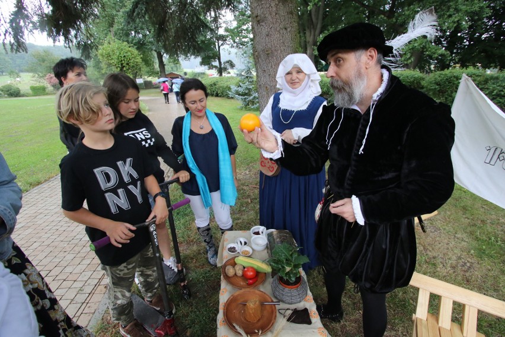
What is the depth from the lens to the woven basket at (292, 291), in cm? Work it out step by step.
Edges: (271, 289), (308, 289)
Actual size parallel to the image plane ≈ 24.6 cm
Apparent size = 308 - 271 = 37 px
Focal length ≈ 240 px
Depth = focal length · actual size / apparent size = 240 · 24.6 / 37 = 159.6 cm
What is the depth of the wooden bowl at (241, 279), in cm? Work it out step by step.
Edges: (222, 265), (259, 285)
Actual size parallel to the image plane ≈ 30.9 cm
Apparent size = √((259 - 222)² + (285 - 265)²) = 42 px
Depth = focal length · actual size / apparent size = 240 · 30.9 / 42 = 176.6 cm
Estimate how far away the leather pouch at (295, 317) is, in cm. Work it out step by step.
Edges: (278, 312), (308, 311)
Actual size parallel to the image plane ≈ 19.0 cm
Apparent size = √((308 - 278)² + (312 - 311)²) = 30 px
Depth = focal length · actual size / apparent size = 240 · 19.0 / 30 = 152.0 cm
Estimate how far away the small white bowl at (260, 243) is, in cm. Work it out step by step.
Edges: (250, 243), (267, 243)
Actual size parallel to the image plane ≈ 14.3 cm
Apparent size = 267 - 250 = 17 px
Depth = focal length · actual size / apparent size = 240 · 14.3 / 17 = 201.9 cm
